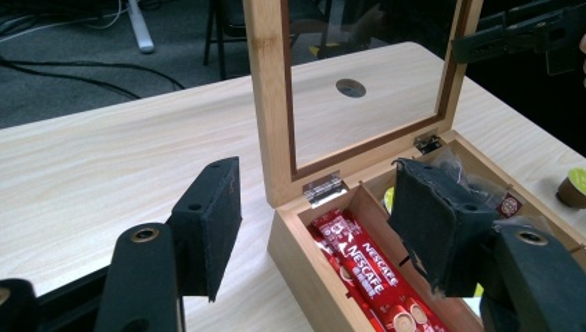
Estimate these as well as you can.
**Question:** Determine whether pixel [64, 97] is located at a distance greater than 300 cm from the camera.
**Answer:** no

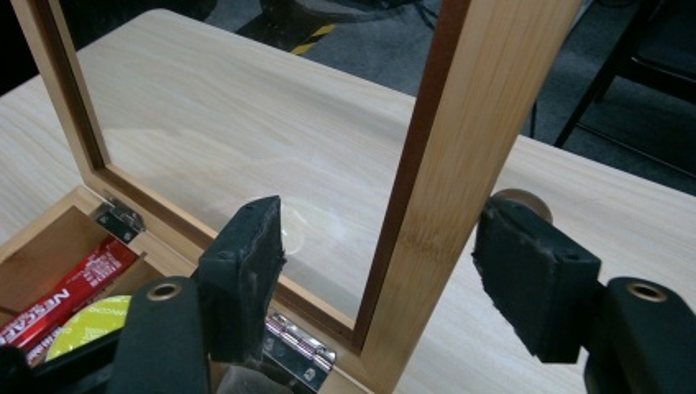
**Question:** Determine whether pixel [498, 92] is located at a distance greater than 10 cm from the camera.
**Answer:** no

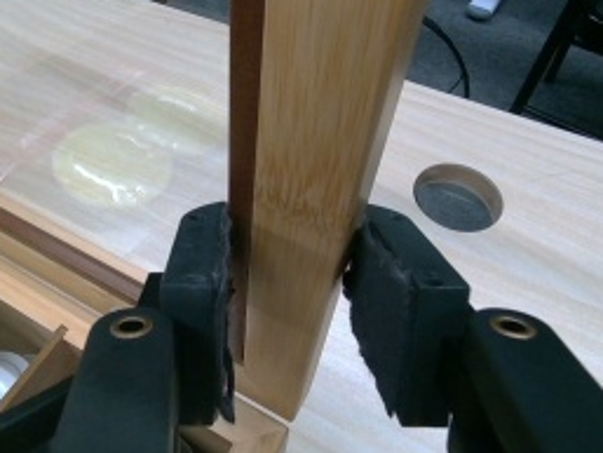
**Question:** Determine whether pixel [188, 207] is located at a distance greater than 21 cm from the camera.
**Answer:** yes

